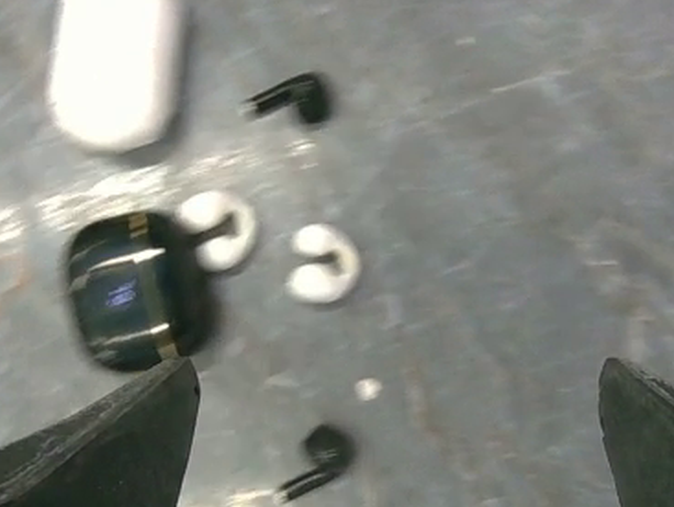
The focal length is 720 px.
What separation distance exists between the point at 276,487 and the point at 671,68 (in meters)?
0.217

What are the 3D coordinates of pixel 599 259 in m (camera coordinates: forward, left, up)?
(0.261, -0.098, -0.002)

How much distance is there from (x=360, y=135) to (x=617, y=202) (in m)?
0.100

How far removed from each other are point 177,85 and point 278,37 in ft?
0.136

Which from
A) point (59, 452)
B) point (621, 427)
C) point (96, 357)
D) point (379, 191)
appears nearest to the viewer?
point (59, 452)

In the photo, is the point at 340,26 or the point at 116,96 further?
the point at 340,26

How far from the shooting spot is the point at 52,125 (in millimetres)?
272

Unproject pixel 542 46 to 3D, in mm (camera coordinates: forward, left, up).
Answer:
(273, -80, 80)

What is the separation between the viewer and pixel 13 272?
26.4 centimetres

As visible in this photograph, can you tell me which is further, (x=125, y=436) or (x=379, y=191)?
(x=379, y=191)

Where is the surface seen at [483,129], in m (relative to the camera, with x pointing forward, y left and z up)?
(0.269, -0.056, 0.047)

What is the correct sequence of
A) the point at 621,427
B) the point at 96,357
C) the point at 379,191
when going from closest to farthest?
the point at 621,427
the point at 96,357
the point at 379,191

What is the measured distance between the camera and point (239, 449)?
253 mm

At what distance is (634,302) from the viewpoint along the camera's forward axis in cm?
25.8

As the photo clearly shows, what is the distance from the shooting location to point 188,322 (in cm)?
24.2

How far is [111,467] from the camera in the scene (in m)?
0.108

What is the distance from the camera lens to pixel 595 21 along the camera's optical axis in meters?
0.274

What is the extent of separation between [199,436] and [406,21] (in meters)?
0.171

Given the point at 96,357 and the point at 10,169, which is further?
the point at 10,169

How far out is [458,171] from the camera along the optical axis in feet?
0.875

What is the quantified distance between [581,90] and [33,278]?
0.698 feet

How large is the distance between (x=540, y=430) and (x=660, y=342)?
2.21 inches

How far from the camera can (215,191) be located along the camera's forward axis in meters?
0.267
